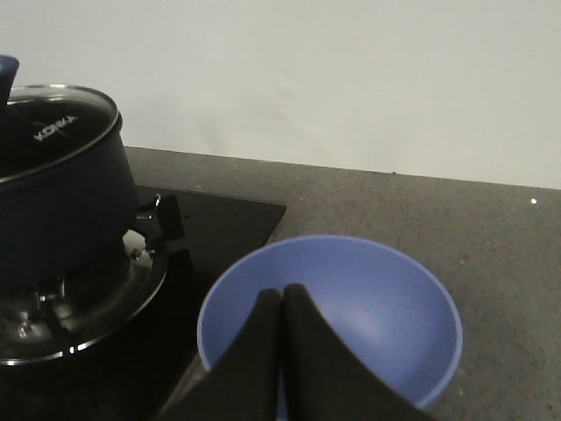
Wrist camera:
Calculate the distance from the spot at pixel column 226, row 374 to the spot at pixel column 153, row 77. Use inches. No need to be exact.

About 22 in.

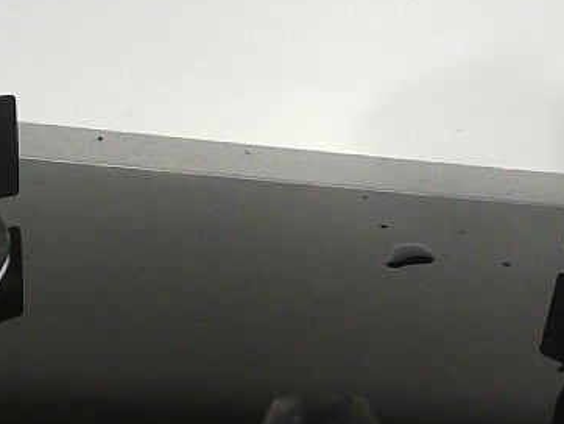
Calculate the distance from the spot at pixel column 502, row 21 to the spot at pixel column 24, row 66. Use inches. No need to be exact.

About 13 in.

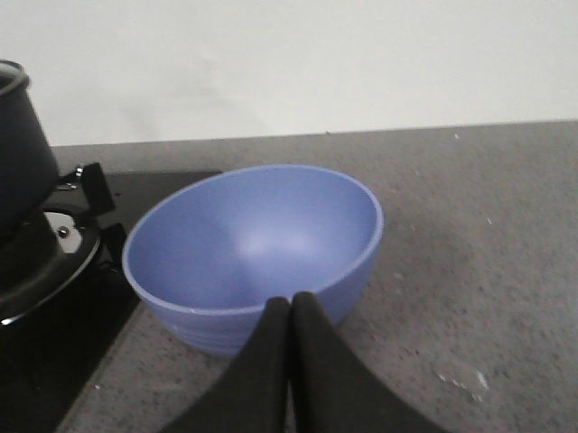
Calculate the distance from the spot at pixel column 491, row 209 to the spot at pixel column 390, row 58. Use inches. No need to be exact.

About 8 in.

